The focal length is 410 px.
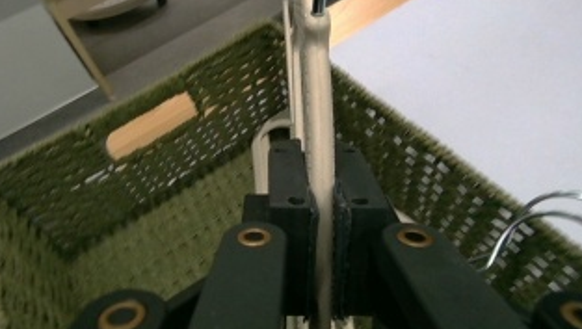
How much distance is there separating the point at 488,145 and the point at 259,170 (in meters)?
0.21

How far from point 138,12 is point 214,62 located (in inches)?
68.14

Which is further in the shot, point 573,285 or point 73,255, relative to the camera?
point 73,255

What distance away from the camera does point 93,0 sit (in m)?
1.26

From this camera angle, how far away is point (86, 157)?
0.31 m

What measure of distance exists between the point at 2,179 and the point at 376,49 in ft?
1.30

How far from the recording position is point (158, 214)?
0.37 metres

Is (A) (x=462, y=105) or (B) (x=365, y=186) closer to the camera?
(B) (x=365, y=186)

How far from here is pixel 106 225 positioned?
366mm

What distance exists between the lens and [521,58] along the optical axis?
1.440 ft

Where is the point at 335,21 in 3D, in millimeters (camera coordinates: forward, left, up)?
(558, -61, 199)

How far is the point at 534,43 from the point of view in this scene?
17.74 inches

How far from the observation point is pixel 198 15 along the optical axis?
5.628 ft

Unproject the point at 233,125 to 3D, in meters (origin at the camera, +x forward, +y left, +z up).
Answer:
(0.388, 0.056, 0.038)

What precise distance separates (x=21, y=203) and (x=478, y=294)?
33.7 centimetres

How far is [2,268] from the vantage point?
0.769ft

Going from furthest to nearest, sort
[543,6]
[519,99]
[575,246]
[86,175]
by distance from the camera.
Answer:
[543,6]
[519,99]
[86,175]
[575,246]

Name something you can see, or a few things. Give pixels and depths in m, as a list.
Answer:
- basket [64,207]: 0.326 m
